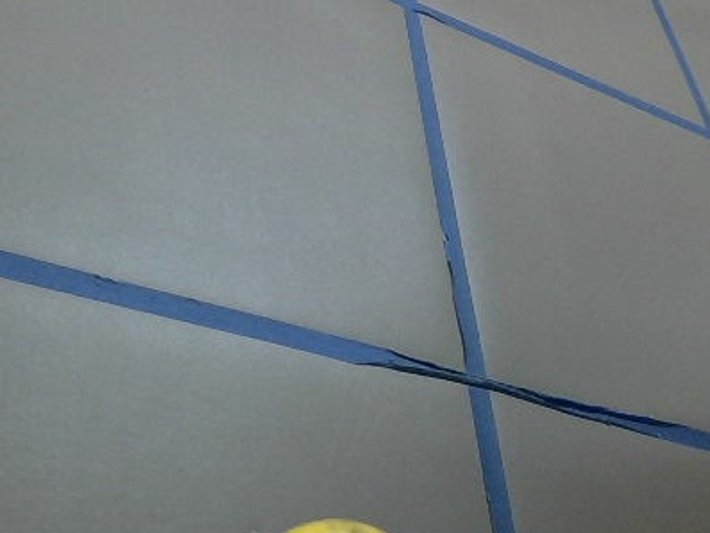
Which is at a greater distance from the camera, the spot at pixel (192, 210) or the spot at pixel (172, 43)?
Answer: spot at pixel (172, 43)
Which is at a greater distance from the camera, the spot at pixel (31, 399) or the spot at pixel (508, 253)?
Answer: spot at pixel (508, 253)
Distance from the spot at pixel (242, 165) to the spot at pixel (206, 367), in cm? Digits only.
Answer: 9.6
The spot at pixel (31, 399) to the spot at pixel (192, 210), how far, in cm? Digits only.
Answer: 9.9
